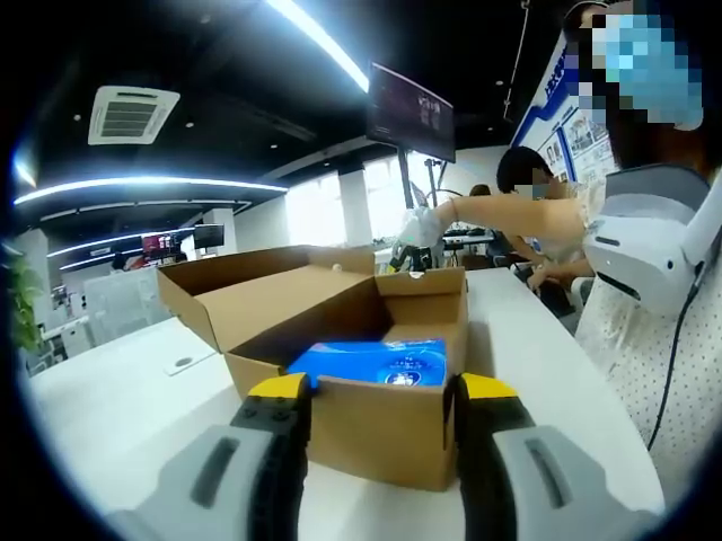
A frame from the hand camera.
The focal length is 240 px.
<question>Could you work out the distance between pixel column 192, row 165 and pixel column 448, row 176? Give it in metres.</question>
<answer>About 4.7 m</answer>
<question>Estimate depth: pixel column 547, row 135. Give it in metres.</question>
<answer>About 2.0 m</answer>
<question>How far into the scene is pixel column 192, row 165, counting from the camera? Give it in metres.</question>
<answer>About 2.6 m</answer>
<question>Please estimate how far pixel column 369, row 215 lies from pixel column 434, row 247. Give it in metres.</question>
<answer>About 4.5 m</answer>
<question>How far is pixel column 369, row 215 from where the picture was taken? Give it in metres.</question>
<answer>About 4.8 m</answer>
